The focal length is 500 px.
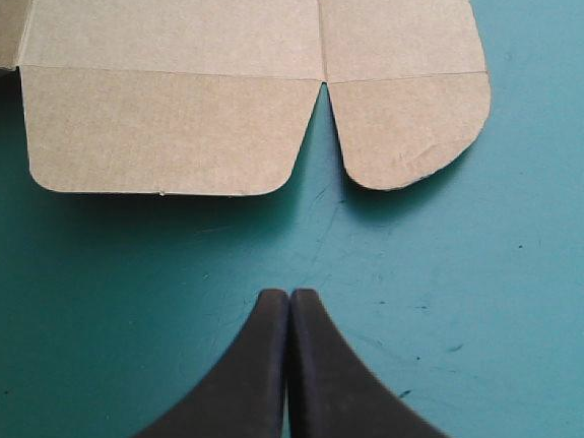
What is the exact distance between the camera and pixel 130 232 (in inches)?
10.82

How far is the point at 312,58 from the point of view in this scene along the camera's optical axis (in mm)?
315

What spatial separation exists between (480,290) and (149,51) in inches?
9.19

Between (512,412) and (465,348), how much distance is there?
0.03 m

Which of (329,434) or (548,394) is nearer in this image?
(329,434)

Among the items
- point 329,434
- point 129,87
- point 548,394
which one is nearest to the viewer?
point 329,434

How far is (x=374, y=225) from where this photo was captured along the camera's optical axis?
0.27 m

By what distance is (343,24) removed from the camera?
325 millimetres

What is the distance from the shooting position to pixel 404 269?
260 mm

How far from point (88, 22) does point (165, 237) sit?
0.15 m

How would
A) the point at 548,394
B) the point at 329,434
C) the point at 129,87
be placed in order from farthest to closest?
the point at 129,87 → the point at 548,394 → the point at 329,434

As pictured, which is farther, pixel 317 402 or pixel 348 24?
pixel 348 24

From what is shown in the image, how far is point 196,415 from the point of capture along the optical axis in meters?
0.07

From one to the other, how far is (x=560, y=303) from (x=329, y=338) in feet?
0.65

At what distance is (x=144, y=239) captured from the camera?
0.895 ft

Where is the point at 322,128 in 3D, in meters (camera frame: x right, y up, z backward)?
(0.018, 0.054, -0.296)

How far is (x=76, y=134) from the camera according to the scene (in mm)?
257

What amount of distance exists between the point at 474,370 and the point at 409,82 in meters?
0.17

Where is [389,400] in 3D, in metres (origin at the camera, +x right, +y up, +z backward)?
(0.014, -0.027, -0.077)

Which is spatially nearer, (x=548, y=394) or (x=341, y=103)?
(x=548, y=394)

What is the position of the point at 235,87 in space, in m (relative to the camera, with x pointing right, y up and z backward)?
(-0.034, 0.079, -0.299)

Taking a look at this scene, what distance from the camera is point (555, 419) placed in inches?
9.07

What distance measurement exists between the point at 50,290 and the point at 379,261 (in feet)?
0.56
